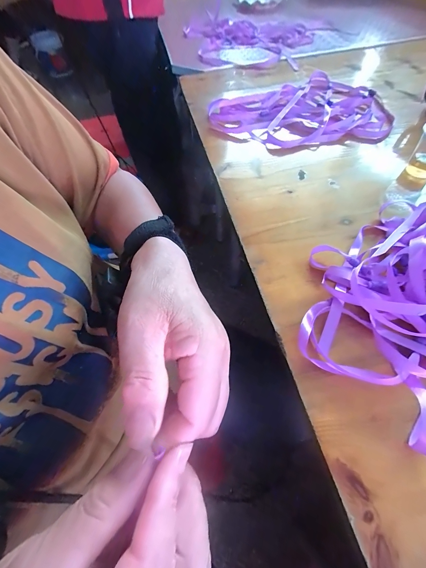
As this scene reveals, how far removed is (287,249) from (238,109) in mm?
339

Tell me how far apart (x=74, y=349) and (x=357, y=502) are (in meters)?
0.22

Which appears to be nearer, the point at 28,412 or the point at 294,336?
the point at 28,412

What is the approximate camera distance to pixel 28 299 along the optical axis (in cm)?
16.3

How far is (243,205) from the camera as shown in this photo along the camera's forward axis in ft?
1.06

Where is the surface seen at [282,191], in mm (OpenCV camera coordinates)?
(95, -125, 333)

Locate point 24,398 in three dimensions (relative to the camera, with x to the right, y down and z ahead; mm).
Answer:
(-132, 80, 172)

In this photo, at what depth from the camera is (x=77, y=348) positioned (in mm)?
186

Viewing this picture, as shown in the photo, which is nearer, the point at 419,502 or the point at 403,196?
the point at 419,502

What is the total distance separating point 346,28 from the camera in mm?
690

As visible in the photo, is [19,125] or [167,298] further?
[19,125]

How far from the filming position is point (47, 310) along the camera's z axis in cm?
17.0

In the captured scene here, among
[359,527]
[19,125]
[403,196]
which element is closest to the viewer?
[359,527]

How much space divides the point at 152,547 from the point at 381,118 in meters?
0.58

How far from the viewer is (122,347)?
0.12m

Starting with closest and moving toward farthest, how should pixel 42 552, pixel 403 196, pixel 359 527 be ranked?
pixel 42 552 < pixel 359 527 < pixel 403 196

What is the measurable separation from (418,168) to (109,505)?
0.47 meters

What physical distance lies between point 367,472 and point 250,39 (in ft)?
3.31

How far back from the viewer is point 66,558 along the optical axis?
3.81 inches

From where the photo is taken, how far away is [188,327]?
133 mm

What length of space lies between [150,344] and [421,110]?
25.85 inches

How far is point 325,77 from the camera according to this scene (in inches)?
19.74

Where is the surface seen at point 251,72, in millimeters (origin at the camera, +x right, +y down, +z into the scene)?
(92, -500, 579)
